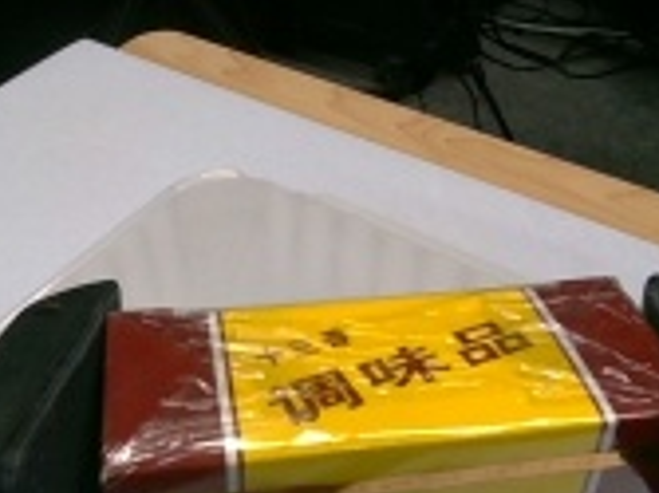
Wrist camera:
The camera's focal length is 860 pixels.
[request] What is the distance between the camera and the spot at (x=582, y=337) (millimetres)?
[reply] 86 mm
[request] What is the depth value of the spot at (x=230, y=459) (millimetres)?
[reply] 70 mm
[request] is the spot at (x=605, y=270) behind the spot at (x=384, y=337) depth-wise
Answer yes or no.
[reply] yes
